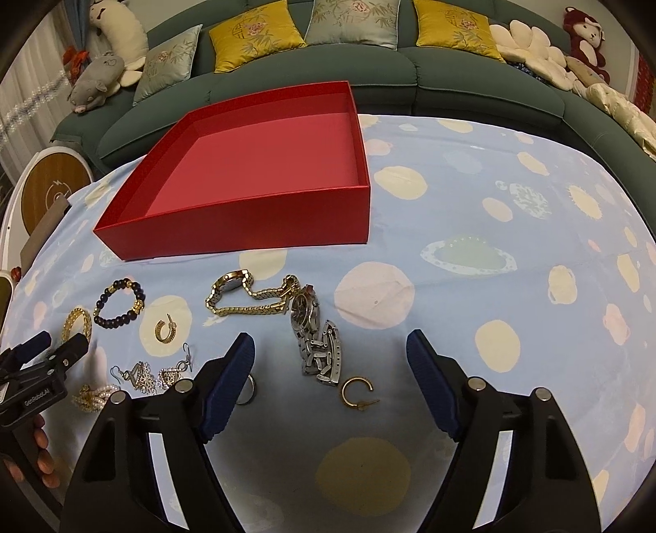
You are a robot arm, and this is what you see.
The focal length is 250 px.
Camera-wise, the spot at (488, 173) or the spot at (409, 436), which is closer? Tell me briefly.
Closer: the spot at (409, 436)
The silver watch near (317, 344) vs the spot at (308, 76): is the first one farther from the camera?
no
Need depth of the spot at (156, 268) from the camera. Tell me briefly.
180 mm, roughly.
Looking at this photo, what's the depth of the spot at (498, 267)? Tell me briefly.
Somewhere near 149 mm.
In this picture, how far from the camera is the spot at (261, 297)? Tell me briefly.
Somewhere near 154 mm.
